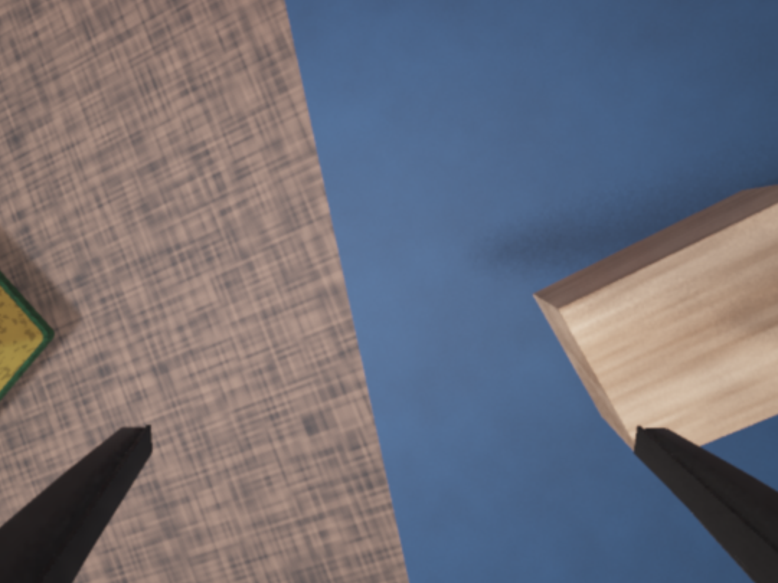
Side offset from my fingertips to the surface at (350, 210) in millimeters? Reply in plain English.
Something like 5mm left.

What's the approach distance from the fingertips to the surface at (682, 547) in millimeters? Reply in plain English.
72mm ahead.

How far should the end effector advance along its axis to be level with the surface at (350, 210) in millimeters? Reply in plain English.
About 114mm along the axis.

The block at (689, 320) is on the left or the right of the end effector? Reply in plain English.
Hmm, right.

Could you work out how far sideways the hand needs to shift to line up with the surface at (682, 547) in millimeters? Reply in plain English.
Just about 110mm right.

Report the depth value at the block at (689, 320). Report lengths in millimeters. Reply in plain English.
Looks like 139mm.

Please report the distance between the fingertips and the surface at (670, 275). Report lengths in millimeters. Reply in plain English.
It's 98mm.

